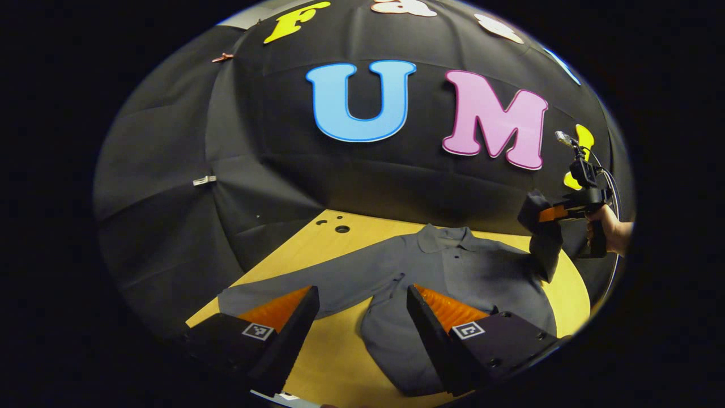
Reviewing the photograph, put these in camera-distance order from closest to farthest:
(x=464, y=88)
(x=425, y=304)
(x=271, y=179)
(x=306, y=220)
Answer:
1. (x=425, y=304)
2. (x=464, y=88)
3. (x=271, y=179)
4. (x=306, y=220)

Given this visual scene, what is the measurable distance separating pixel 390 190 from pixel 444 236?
265mm

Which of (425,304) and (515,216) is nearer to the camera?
(425,304)

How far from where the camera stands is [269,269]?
42.4 centimetres

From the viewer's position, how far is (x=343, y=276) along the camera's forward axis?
0.408 m

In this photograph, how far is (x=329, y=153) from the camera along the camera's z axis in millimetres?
584

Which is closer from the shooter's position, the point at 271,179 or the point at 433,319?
the point at 433,319

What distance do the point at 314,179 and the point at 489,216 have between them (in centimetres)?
68.9

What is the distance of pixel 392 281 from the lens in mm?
385

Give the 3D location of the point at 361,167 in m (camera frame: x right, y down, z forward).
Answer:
(-0.003, -0.155, 0.589)

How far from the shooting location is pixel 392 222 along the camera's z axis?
675 millimetres

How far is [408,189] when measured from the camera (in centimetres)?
59.3

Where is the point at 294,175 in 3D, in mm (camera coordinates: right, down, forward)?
(-271, -149, 686)

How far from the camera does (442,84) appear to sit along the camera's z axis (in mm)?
357

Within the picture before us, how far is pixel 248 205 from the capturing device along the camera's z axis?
66.6 cm

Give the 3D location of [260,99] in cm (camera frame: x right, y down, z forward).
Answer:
(-39.6, -48.4, 50.5)

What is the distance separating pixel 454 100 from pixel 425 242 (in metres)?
0.506

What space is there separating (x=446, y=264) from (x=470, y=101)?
0.528m

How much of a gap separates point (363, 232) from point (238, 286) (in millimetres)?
438

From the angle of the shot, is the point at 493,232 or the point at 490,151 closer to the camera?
the point at 490,151

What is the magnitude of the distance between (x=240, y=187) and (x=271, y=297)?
541mm

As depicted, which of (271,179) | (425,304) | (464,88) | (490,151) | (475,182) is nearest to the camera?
(425,304)

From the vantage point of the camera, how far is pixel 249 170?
64.4 cm
